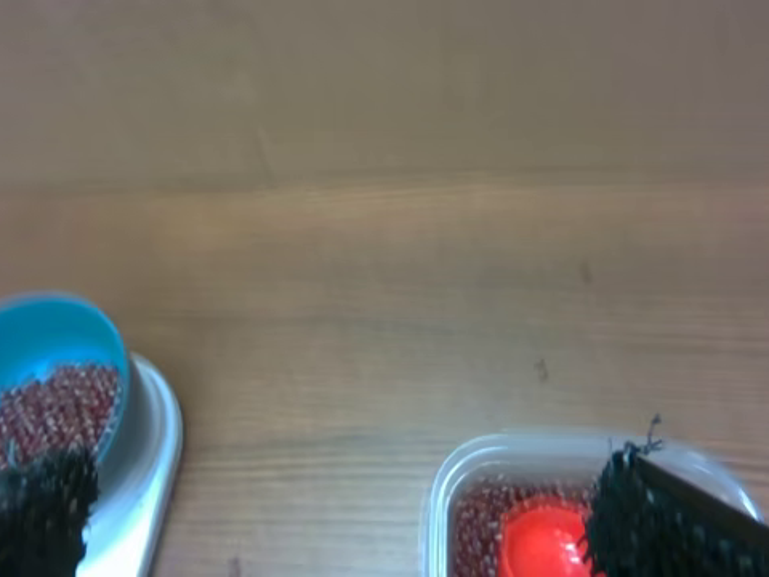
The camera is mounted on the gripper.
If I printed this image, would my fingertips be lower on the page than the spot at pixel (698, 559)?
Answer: no
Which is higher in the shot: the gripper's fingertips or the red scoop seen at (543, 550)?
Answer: the gripper's fingertips
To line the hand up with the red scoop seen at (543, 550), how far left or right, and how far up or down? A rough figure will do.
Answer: 10 cm right, then 17 cm down
